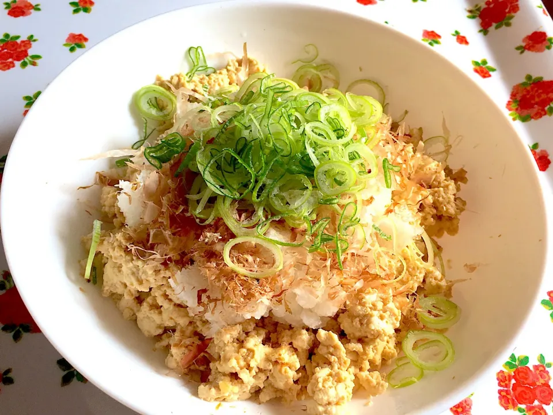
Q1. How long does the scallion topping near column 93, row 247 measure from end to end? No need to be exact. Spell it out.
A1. two centimetres

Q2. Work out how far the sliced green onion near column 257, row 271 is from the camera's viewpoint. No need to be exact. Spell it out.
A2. twenty-two centimetres

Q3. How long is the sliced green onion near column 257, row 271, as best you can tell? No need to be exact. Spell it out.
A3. two centimetres

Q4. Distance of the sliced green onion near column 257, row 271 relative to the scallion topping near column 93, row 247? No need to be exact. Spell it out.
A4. six centimetres

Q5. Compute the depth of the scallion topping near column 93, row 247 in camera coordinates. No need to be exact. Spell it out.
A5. twenty-three centimetres

